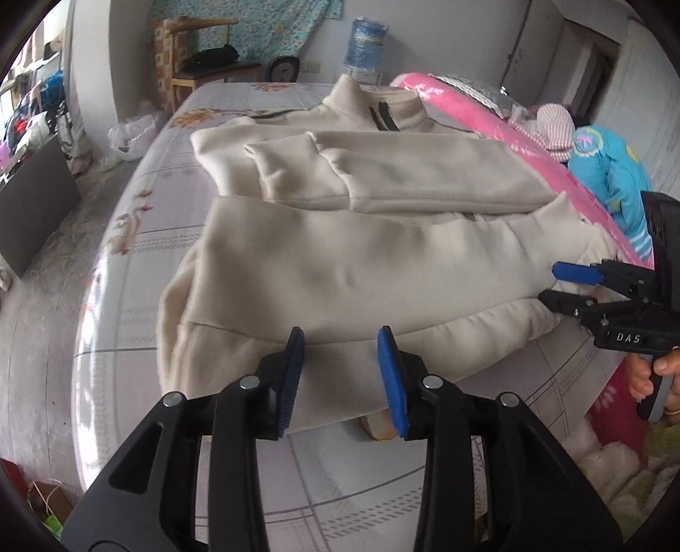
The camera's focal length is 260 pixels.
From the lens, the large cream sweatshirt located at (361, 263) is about 6.5 inches away.
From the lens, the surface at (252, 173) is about 7.9 inches away.
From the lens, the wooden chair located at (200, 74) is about 32.5 inches away.
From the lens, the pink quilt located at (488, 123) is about 18.6 inches away.
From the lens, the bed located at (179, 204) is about 7.4 inches away.
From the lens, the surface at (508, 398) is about 2.5 inches away.
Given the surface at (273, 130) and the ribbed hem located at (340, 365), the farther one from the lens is the surface at (273, 130).
